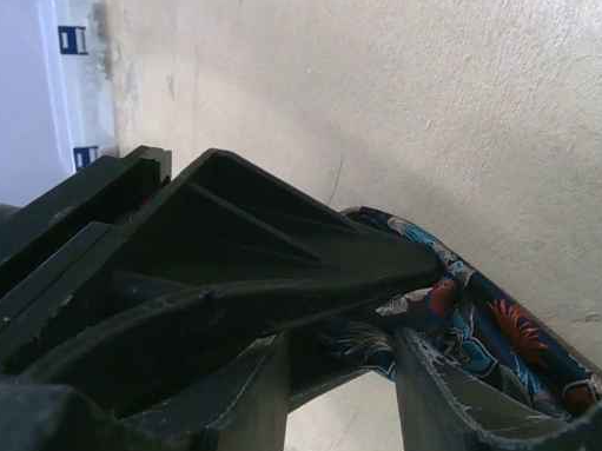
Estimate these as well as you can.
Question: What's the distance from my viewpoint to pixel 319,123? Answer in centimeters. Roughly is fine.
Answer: 21 centimeters

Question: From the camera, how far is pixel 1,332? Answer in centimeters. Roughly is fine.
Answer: 10 centimeters

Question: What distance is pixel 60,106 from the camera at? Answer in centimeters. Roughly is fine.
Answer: 57 centimeters

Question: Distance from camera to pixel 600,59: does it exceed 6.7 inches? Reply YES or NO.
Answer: NO

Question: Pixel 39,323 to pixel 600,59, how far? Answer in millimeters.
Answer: 127 millimeters

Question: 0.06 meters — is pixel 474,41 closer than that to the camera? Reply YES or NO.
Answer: NO

